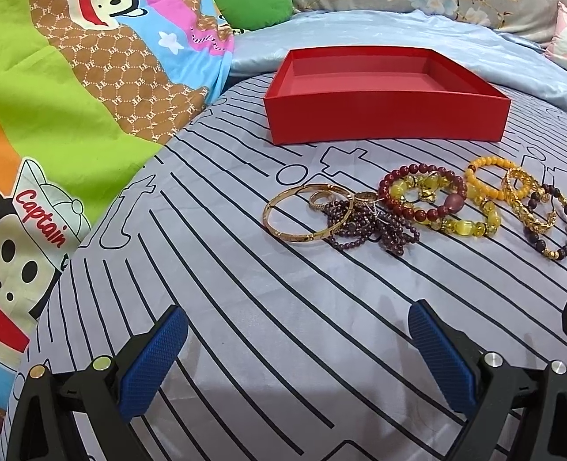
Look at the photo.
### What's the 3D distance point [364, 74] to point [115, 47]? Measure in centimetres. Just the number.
40.6

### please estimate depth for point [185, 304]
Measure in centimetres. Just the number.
15.1

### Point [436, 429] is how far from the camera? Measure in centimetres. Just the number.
8.2

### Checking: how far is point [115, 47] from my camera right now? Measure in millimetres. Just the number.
293

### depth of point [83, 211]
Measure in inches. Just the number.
10.1

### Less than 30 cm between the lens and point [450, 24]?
no

